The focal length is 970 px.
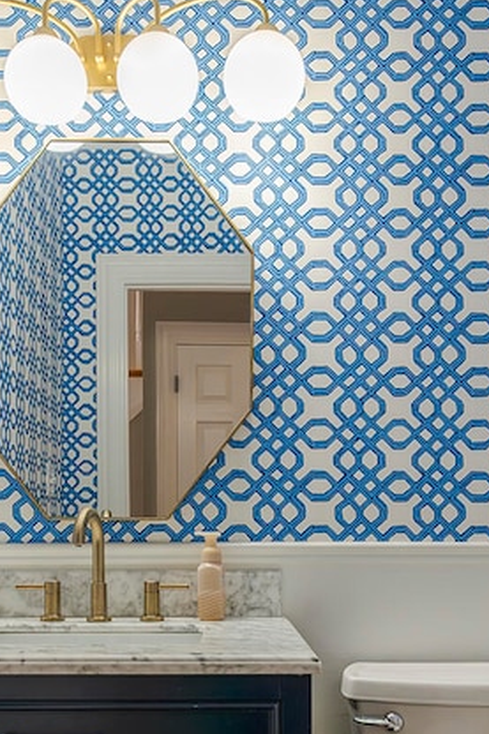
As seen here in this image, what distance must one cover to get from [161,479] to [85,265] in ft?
1.58

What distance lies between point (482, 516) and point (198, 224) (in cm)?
87

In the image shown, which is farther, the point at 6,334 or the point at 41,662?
the point at 6,334

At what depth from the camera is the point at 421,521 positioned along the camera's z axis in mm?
2080

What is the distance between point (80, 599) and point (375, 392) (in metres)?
0.77

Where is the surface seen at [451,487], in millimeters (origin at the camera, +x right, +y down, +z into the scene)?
(444, 262, 2091)

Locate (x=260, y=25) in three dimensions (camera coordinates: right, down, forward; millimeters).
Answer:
(31, -688, 2183)

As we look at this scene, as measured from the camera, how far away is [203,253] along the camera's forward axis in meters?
2.15

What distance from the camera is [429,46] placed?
2.25m

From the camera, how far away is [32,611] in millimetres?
2020

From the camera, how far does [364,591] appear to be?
6.71 ft

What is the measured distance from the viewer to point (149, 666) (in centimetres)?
135

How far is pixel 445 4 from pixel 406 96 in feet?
0.69

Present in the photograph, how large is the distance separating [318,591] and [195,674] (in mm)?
719

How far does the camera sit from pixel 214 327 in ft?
6.97

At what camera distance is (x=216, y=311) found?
2.13 meters

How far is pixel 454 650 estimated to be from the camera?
2.03 m

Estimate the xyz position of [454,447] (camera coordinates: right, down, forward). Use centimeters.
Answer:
(45, 18, 211)

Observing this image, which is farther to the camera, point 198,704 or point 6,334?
point 6,334

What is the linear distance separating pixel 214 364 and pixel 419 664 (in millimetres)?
764
